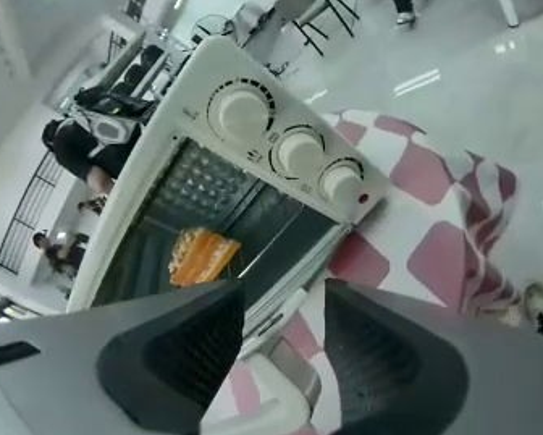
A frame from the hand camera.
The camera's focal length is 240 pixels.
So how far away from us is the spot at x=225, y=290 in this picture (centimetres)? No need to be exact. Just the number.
10
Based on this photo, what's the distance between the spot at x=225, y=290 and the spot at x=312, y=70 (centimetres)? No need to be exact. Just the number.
288
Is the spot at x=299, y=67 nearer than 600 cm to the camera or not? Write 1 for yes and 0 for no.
1
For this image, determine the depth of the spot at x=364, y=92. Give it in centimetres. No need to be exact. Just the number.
156
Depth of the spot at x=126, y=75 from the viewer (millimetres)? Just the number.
2352
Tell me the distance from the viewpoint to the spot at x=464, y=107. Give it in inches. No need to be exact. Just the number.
35
